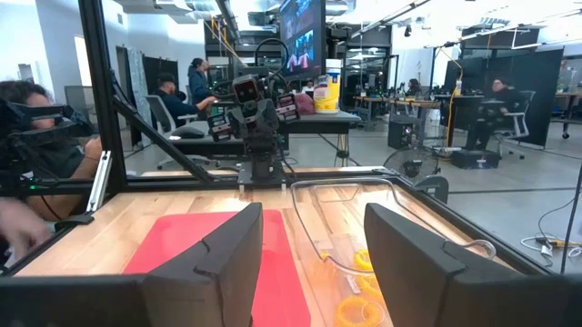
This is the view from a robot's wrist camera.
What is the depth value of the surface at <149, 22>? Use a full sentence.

The distance between the lens and the surface at <149, 22> is 4.72 meters.

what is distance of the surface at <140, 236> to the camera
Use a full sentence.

Seen from the camera, the surface at <140, 236> lies at a depth of 0.51 meters.

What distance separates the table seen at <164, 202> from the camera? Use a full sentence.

Seen from the camera, the table seen at <164, 202> lies at a depth of 0.66 meters.

